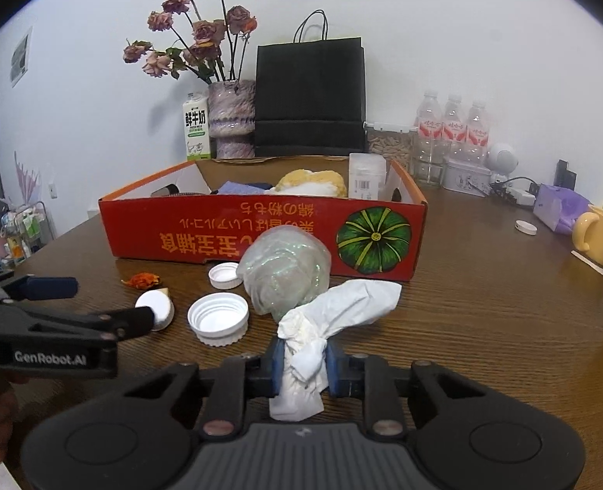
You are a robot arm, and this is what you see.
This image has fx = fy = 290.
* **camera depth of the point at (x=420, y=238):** 22cm
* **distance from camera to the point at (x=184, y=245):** 27cm
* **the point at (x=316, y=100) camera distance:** 60cm
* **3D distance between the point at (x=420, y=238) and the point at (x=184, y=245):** 21cm
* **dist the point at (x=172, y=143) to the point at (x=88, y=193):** 63cm
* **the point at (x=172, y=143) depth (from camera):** 88cm
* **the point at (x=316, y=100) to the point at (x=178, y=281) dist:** 53cm
